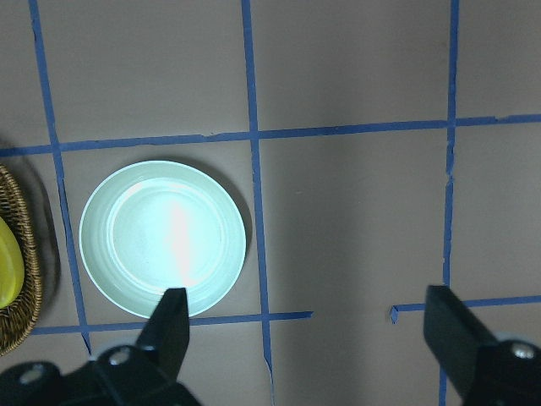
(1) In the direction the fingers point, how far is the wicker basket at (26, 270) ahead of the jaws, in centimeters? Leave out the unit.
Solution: 29.5
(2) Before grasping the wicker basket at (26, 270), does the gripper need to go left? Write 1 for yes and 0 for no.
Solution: 1
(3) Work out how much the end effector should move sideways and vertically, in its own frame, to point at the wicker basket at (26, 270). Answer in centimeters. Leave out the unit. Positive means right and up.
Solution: [-32.1, -10.9]
